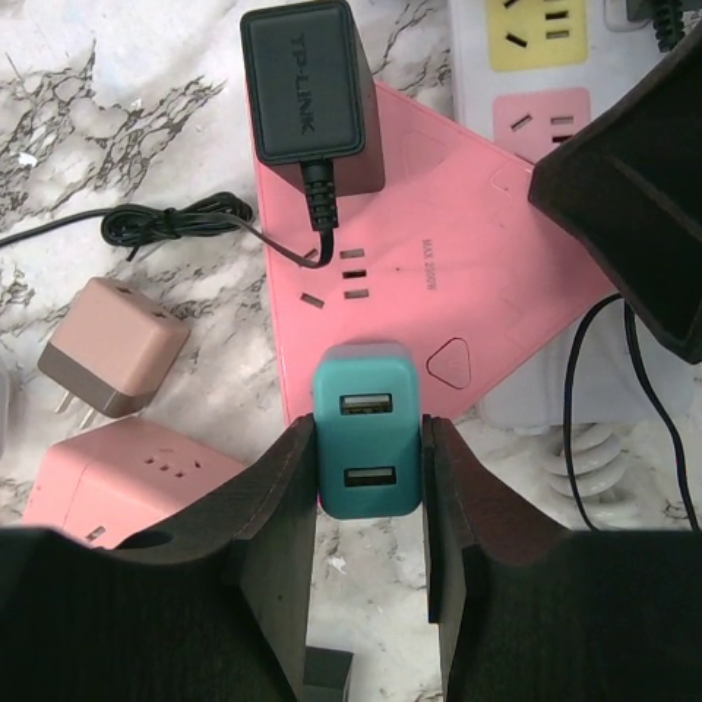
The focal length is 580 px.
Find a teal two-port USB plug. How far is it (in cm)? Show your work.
Pixel: (366, 446)
Edge pixels: (364, 355), (371, 516)
Apparent size = √((371 - 364)² + (516 - 355)²) = 161 px
Real size ≈ 3.9 cm
Distance from the camera = focal length × real size / apparent size = 580 × 3.9 / 161 = 14.0 cm
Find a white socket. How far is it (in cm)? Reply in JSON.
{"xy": [478, 103], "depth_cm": 20.3}
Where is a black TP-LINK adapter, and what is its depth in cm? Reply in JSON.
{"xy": [303, 88], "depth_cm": 13.3}
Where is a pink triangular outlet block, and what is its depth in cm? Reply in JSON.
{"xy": [427, 249], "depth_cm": 18.1}
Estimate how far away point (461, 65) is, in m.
0.202
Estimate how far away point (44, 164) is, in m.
0.247
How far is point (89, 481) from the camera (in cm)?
19.7
